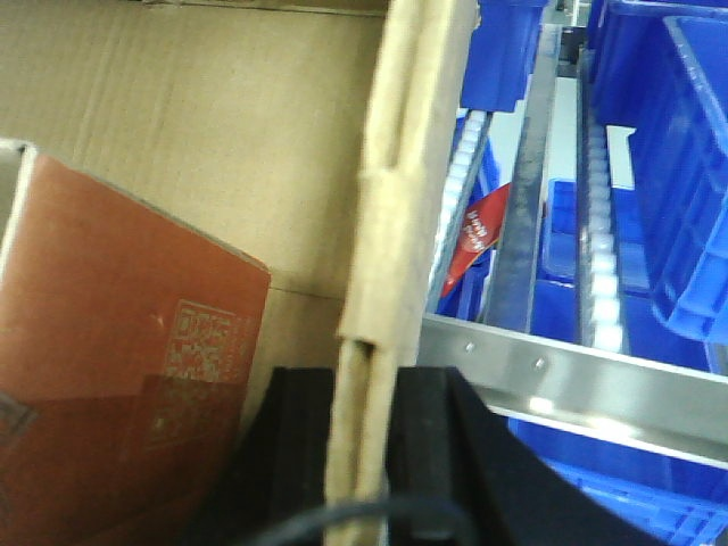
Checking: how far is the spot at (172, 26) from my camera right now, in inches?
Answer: 12.7 in
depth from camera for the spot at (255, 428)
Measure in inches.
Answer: 3.9 in
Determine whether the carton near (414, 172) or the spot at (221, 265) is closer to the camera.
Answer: The carton near (414, 172)
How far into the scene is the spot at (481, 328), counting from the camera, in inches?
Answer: 17.7 in
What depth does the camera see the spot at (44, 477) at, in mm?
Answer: 121 mm
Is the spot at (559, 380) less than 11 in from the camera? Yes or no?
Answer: No
